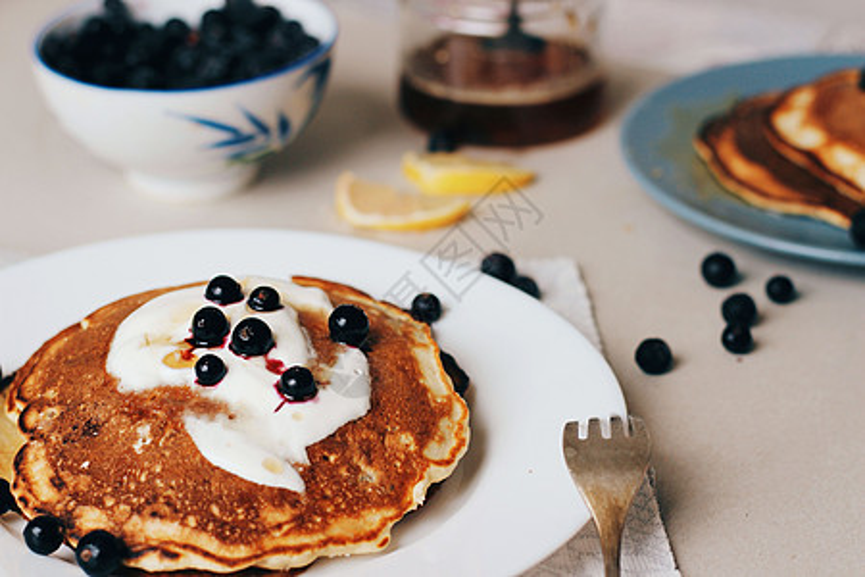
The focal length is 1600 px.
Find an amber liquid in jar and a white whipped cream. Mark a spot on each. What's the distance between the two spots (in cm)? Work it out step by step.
Amber liquid in jar: at (502, 91), depth ~ 66.8 cm
White whipped cream: at (245, 381), depth ~ 46.4 cm
Gap across the image ~ 13.8 cm
Depth gap = 66.8 - 46.4 = 20.4 cm
Straight-line distance = sqrt(gap across the image**2 + depth gap**2) = sqrt(13.8**2 + 20.4**2) = 24.6 cm
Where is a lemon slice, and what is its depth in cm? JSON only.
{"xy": [393, 206], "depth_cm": 63.5}
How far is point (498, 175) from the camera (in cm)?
65.6
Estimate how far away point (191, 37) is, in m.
0.647
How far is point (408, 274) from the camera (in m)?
0.546
